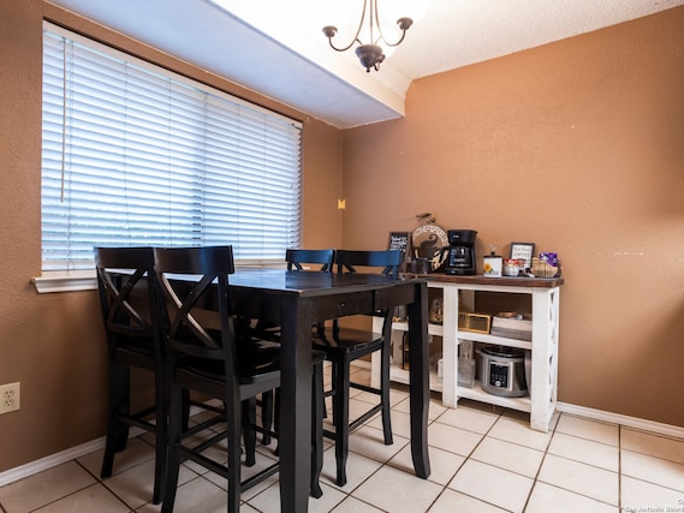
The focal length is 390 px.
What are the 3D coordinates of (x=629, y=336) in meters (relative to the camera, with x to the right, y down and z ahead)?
(1.68, 0.47, 2.29)

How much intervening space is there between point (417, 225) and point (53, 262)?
236cm

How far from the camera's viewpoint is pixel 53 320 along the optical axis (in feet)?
5.98

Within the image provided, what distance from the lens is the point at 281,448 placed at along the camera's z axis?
119 centimetres

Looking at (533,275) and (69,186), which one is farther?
(533,275)

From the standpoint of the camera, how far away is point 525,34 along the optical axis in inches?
96.3

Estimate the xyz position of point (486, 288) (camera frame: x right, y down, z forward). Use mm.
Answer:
(892, 201, 2418)

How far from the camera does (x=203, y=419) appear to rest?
232cm

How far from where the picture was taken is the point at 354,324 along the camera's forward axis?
3.52 m

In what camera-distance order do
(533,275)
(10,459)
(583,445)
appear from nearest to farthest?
1. (10,459)
2. (583,445)
3. (533,275)

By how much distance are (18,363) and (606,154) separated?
3.26 meters

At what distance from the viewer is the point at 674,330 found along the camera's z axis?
2.18m

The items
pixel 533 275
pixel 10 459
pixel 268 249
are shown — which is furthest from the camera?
pixel 268 249

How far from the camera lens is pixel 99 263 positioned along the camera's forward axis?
165cm

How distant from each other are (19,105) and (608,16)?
3073 millimetres

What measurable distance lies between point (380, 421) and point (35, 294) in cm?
187

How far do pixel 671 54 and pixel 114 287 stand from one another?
122 inches

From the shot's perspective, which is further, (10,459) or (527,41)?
(527,41)

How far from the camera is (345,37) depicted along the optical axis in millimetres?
1830

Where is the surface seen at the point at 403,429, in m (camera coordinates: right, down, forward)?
(0.35, 0.97, 2.20)

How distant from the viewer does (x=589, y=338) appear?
7.92 ft

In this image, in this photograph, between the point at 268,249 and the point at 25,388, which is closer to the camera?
the point at 25,388

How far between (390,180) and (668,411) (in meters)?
2.34
